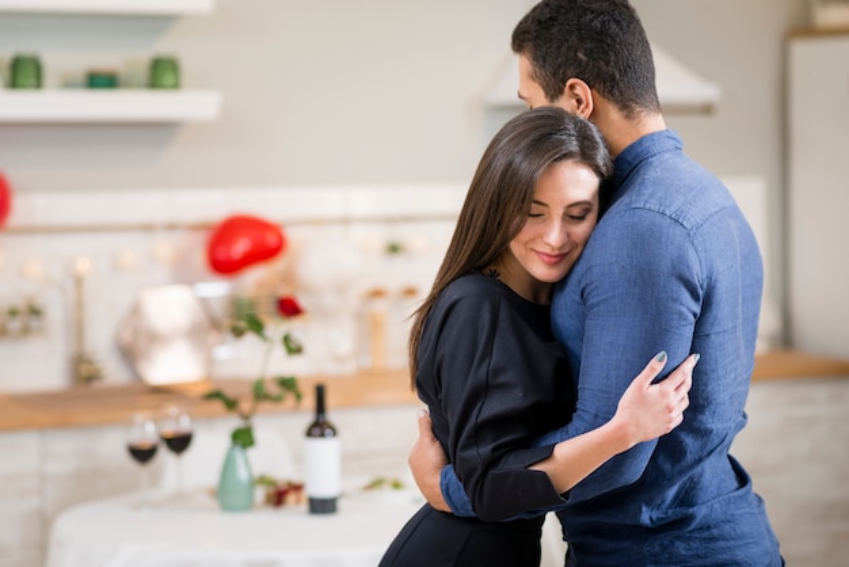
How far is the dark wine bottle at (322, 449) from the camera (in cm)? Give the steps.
Opposite edges: (322, 384), (321, 514)
Actual size ≈ 30.6 cm
Apparent size = √((322 − 321)² + (514 − 384)²) = 130 px
Focal length ≈ 1290 px
Distance = focal length × actual size / apparent size = 1290 × 30.6 / 130 = 303.6 cm
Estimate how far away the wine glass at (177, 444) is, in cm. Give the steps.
Opposite edges: (162, 411), (182, 492)
Actual size ≈ 21.2 cm
Apparent size = √((182 − 162)² + (492 − 411)²) = 83 px
Distance = focal length × actual size / apparent size = 1290 × 21.2 / 83 = 329.5 cm
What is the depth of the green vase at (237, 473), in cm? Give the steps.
Opposite edges: (234, 443), (234, 511)
Actual size ≈ 16.8 cm
Apparent size = 511 − 443 = 68 px
Distance = focal length × actual size / apparent size = 1290 × 16.8 / 68 = 318.7 cm
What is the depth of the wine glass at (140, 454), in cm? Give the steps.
Opposite edges: (142, 413), (142, 506)
Actual size ≈ 23.5 cm
Apparent size = 506 − 413 = 93 px
Distance = focal length × actual size / apparent size = 1290 × 23.5 / 93 = 326.0 cm
